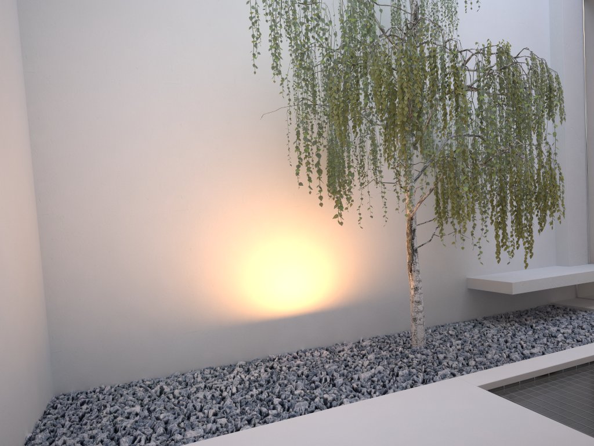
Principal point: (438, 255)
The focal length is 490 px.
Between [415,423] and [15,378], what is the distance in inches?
76.0

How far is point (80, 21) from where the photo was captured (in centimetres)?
313

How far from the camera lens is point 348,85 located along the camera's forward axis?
295 cm

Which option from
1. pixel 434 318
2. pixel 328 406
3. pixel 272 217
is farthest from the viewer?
pixel 434 318

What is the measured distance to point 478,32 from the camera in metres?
4.67

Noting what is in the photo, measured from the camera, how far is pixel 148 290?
3.37 m

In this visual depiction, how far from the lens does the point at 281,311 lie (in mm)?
3827

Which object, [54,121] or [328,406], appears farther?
[54,121]

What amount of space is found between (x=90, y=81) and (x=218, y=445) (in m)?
2.58

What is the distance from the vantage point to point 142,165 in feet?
10.9

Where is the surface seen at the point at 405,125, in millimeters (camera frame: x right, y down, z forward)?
(-175, -724, 2702)

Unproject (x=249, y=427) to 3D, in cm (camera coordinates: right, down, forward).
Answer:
(-88, 83, 236)

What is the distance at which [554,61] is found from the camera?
5.09 metres

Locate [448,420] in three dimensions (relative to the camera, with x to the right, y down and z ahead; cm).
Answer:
(8, 76, 226)

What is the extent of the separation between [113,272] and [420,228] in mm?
2349

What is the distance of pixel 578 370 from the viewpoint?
9.94ft

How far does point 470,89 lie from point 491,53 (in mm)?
297

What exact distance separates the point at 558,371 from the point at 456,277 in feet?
5.83

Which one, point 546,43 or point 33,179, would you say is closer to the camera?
point 33,179

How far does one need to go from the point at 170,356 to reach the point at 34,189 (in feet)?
4.46

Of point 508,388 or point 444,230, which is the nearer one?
point 508,388

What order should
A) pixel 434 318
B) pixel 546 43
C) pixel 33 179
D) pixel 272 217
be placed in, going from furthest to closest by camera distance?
1. pixel 546 43
2. pixel 434 318
3. pixel 272 217
4. pixel 33 179

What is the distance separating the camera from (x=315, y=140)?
3.54 meters
